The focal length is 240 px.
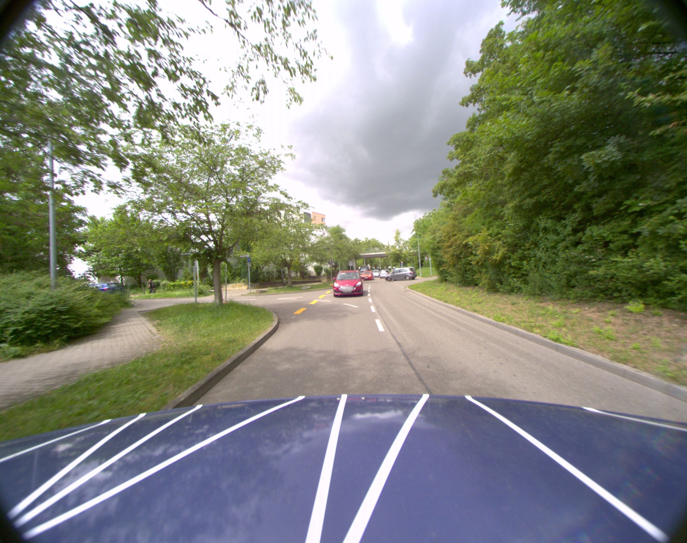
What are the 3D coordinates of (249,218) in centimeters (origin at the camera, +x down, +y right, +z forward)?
(-177, -301, 763)

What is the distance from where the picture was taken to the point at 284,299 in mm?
15836

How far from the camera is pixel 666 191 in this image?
13.7 ft

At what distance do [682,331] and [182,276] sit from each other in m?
37.4

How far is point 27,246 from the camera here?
7296 millimetres

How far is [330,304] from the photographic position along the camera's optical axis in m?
12.7

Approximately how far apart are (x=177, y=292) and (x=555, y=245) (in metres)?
27.0

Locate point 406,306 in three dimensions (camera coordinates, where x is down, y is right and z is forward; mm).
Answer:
(1403, 2703, 10524)

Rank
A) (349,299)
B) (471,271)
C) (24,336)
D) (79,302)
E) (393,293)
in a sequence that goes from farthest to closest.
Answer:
(393,293)
(349,299)
(471,271)
(79,302)
(24,336)

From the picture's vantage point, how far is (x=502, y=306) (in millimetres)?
7802

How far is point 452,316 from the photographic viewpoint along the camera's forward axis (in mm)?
8073

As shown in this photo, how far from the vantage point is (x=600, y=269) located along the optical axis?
5618mm

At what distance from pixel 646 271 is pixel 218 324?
31.9 ft

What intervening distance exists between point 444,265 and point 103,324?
16.8m

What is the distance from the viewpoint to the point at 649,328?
4422 mm

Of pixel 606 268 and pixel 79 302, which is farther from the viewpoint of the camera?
pixel 79 302

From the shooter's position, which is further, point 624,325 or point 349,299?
point 349,299

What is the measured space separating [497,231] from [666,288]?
4977 millimetres

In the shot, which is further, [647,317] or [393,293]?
[393,293]

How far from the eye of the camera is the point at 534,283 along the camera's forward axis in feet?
25.1

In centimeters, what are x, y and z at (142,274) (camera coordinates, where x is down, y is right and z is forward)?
(7, -2477, 2956)

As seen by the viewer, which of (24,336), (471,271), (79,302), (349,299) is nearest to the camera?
(24,336)

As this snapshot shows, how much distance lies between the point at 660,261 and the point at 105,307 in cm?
1457
